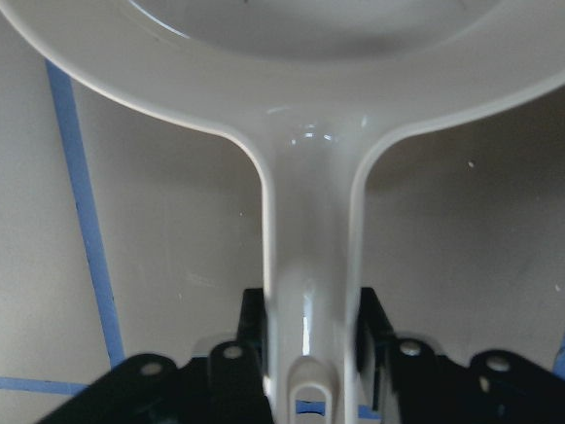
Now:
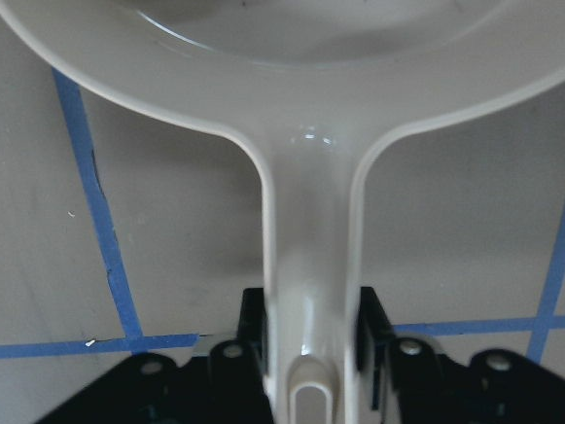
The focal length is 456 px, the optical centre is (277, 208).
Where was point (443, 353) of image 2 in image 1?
on the gripper
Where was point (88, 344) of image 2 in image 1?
hidden
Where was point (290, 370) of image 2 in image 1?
moved
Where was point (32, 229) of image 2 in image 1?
[503, 299]
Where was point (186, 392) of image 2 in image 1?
on the gripper
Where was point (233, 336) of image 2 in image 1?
on the gripper
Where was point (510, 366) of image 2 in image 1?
on the gripper
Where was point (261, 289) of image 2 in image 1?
on the gripper
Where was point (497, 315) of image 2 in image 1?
out of view
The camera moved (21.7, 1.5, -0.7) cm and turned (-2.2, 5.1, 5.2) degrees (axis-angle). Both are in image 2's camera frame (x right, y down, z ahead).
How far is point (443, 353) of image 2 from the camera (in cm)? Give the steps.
In image 1: it moves with the camera, so can't triangulate
Depth ~ 11.1 cm
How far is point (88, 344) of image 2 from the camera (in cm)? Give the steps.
In image 1: hidden, so can't triangulate
Depth ~ 26.7 cm
